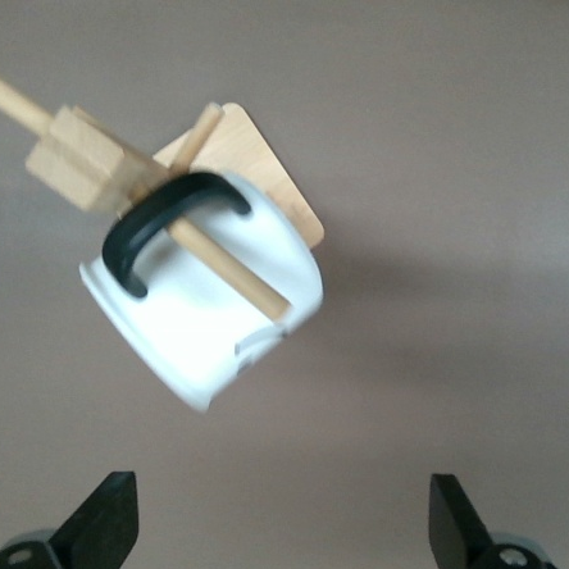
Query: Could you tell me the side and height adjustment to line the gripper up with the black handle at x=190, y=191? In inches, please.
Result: left: 1.4 / up: 4.2
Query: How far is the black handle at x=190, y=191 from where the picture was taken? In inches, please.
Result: 7.3
